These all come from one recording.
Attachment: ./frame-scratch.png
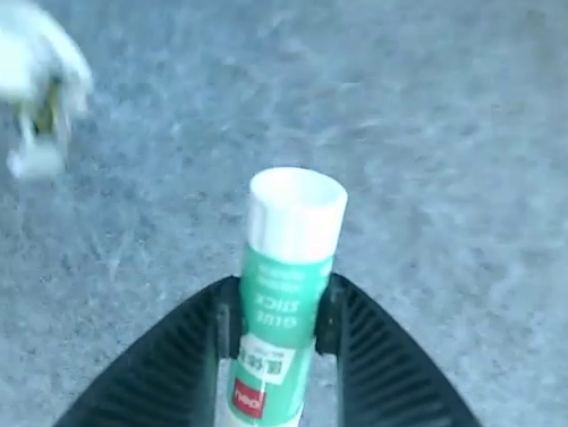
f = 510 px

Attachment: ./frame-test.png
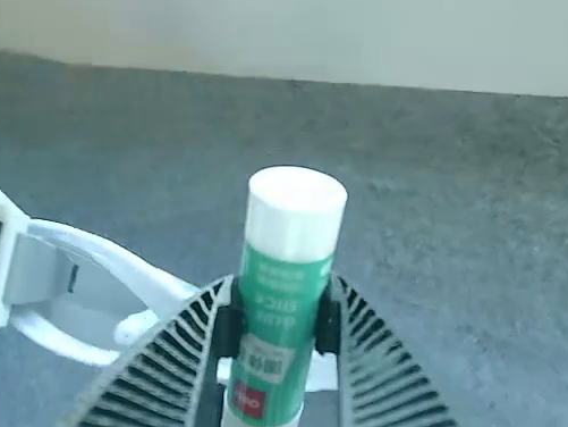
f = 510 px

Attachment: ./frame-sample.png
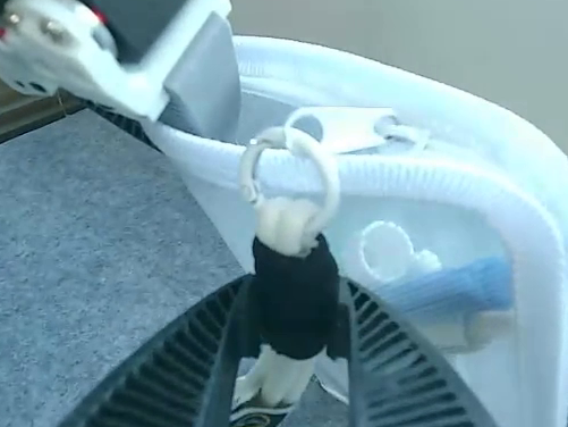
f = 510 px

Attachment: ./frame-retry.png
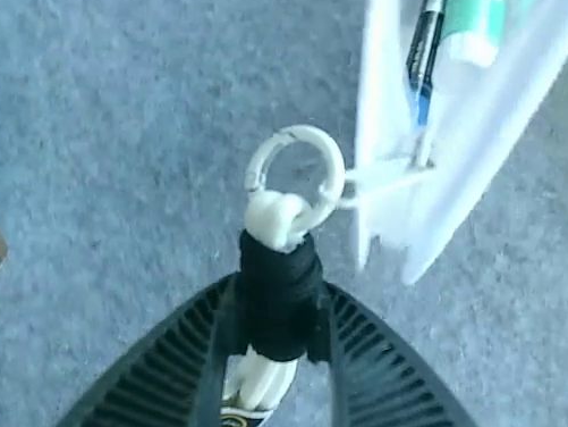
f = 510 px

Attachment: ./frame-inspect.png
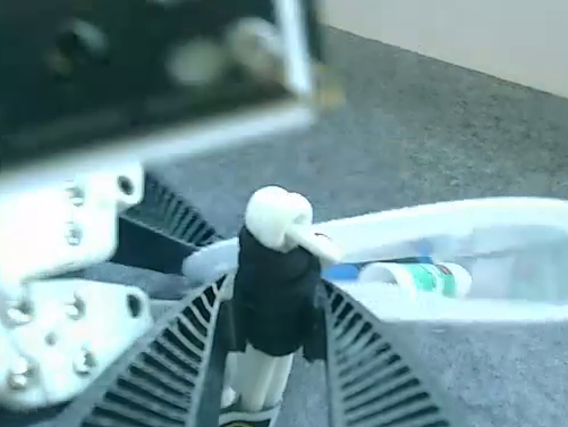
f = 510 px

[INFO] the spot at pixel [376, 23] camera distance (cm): 53.8
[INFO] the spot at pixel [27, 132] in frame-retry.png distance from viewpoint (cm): 28.1
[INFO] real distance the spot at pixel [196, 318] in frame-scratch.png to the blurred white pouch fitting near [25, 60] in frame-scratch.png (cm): 9.3
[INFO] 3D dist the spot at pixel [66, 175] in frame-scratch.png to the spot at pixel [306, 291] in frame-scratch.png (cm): 13.7
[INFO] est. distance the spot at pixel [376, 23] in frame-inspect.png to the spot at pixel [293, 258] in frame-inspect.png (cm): 48.5
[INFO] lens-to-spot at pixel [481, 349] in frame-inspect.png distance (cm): 31.6
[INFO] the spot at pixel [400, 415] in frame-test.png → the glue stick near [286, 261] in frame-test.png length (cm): 4.5
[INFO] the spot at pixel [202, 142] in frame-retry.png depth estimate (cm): 29.2
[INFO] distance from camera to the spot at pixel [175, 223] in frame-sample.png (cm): 43.9
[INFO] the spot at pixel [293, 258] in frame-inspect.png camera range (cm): 11.4
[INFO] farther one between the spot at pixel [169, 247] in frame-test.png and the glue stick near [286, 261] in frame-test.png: spot at pixel [169, 247] in frame-test.png
